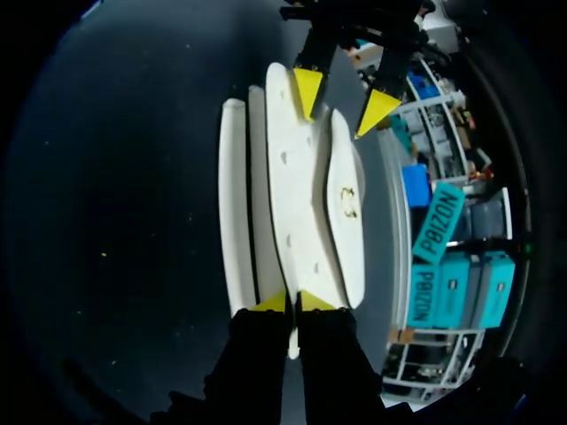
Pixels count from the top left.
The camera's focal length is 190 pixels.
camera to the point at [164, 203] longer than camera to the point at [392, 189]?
No
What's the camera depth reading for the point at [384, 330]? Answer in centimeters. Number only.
39.9
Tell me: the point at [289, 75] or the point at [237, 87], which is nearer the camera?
point at [289, 75]
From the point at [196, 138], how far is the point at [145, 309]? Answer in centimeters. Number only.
12.8
